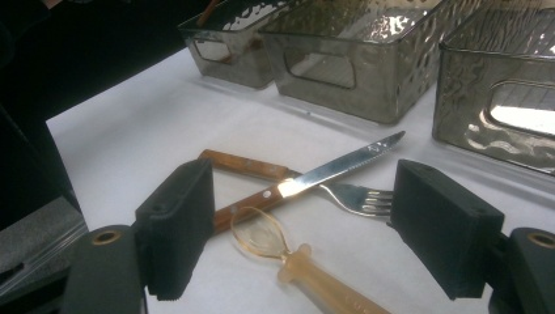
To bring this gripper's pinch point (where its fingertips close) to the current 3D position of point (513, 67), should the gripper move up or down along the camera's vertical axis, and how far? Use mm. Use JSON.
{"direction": "up", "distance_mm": 57}

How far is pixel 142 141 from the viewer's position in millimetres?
348

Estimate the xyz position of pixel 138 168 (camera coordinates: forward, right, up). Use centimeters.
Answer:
(30.8, -15.0, -1.1)

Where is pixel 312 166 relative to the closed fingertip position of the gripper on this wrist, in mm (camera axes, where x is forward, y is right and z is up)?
(128, 21, 1)

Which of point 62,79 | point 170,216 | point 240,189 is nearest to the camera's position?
point 170,216

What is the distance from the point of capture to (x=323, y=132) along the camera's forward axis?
0.268m

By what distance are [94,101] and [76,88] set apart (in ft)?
2.310

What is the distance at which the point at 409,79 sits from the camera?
0.232 m

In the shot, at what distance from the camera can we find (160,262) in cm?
6.8

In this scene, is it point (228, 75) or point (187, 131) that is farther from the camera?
point (228, 75)

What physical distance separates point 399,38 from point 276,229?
6.34 inches

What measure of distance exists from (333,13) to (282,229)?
30.2cm

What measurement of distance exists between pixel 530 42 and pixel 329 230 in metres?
0.286

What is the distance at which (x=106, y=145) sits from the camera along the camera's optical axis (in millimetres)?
365

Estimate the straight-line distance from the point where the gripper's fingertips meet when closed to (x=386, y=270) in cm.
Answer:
9.4

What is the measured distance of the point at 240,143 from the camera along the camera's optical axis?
0.954 ft

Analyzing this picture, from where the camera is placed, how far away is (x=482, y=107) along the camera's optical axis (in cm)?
17.8

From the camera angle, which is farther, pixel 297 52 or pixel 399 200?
pixel 297 52

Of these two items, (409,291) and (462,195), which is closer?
(462,195)

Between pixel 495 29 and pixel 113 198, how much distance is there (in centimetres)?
37.9

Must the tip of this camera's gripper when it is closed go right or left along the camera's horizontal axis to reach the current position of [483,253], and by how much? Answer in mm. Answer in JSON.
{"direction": "right", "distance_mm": 41}

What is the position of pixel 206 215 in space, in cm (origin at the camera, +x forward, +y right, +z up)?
(9.0, -2.2, -1.8)

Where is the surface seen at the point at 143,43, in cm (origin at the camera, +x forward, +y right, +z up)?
(105.1, -49.5, 42.5)

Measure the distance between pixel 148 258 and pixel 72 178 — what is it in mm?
336

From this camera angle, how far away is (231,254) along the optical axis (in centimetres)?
19.9

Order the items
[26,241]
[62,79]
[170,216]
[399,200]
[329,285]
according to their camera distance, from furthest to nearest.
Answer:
[26,241]
[62,79]
[329,285]
[399,200]
[170,216]

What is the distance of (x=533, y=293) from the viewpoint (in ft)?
0.166
